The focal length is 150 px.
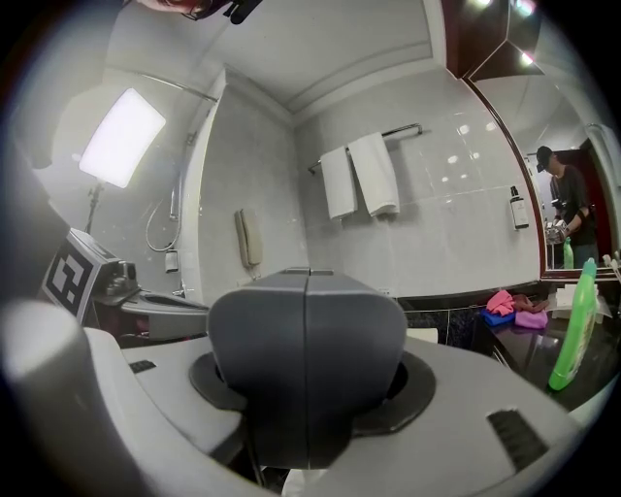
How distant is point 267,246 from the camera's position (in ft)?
2.039

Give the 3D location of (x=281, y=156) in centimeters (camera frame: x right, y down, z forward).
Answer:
(-17.8, -56.0, 76.6)

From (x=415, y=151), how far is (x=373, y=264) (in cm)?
55.9

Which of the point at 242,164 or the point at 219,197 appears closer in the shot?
the point at 219,197

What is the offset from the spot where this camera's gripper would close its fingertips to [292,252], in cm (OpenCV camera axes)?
(-9.4, -4.7, 64.2)

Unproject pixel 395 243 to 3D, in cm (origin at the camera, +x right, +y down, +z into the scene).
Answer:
(35.9, -3.7, 58.1)

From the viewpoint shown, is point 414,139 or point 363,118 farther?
point 363,118

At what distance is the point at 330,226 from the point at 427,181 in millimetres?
504

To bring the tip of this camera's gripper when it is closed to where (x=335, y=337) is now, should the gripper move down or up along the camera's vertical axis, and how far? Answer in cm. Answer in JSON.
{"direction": "up", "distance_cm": 2.4}

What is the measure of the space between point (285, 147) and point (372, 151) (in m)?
0.557

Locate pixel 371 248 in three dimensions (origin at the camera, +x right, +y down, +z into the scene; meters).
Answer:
(0.271, -0.012, 0.644)

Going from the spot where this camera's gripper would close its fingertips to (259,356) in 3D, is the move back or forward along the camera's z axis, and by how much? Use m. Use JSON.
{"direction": "back", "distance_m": 0.061}

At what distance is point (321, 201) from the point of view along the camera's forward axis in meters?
0.788

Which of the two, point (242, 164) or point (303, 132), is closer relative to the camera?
point (242, 164)

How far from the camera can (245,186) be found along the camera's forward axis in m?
0.557

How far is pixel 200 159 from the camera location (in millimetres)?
435

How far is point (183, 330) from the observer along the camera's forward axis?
4.26 inches

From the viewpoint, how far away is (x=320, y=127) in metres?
0.773

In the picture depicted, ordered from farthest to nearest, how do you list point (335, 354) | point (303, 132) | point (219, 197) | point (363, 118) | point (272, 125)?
point (303, 132) → point (272, 125) → point (363, 118) → point (219, 197) → point (335, 354)

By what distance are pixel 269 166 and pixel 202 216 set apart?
1.466 feet

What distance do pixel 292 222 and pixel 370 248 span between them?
0.421m

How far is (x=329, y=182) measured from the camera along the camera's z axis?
66.0cm

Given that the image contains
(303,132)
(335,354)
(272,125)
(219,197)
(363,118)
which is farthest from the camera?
(303,132)

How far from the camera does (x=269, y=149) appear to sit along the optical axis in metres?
0.688

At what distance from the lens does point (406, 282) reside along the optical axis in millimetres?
557

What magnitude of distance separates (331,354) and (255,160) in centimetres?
78.3

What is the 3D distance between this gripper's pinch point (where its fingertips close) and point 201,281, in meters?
0.436
